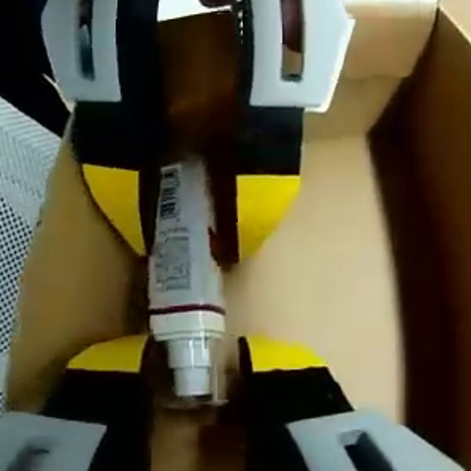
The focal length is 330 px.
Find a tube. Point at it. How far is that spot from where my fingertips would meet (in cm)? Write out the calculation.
Where the fingertips would meet: at (221, 327), depth ≈ 12.8 cm
Tube: at (181, 245), depth ≈ 13.0 cm
Ahead = object depth − fingertip depth = 13.0 − 12.8 = 0.2 cm
Right of the fingertips ≈ -1.6 cm
Down from the fingertips ≈ -3.4 cm
Straight-line distance = √(ahead² + right² + down²) = √(0.2² + (-1.6)² + (-3.4)²) = 3.8 cm
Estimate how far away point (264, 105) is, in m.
0.09
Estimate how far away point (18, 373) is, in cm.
7.3
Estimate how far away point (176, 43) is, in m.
0.14
